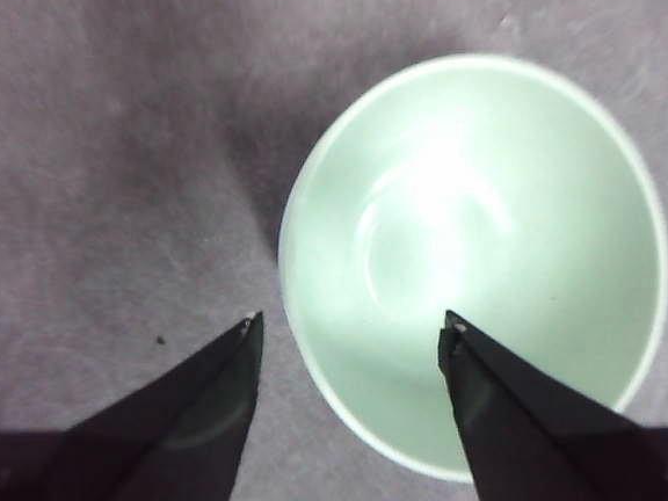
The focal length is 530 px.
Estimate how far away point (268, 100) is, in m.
0.250
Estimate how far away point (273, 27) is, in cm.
25.2
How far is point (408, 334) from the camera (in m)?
0.247
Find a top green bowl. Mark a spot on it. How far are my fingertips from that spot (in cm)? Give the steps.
Where the fingertips would meet: pixel (352, 329), depth ≈ 13.3 cm
Top green bowl: pixel (474, 188), depth ≈ 25.2 cm
Ahead = object depth − fingertip depth = 25.2 − 13.3 = 11.9 cm
Right of the fingertips ≈ 5.8 cm
Down from the fingertips ≈ -4.4 cm
Total distance = √(ahead² + right² + down²) = √(11.9² + 5.8² + (-4.4)²) = 14.0 cm
